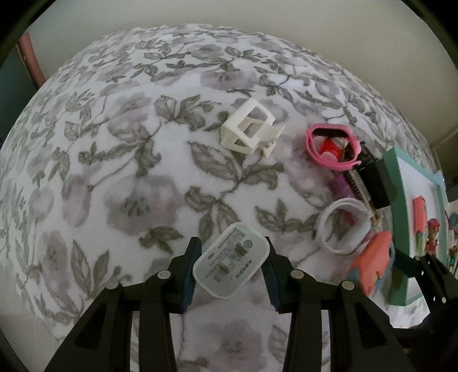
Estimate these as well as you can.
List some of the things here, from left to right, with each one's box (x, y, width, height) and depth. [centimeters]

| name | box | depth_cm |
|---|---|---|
| white plastic bracket | [221, 98, 64, 60] | 14.8 |
| purple tube | [328, 173, 29, 53] | 15.5 |

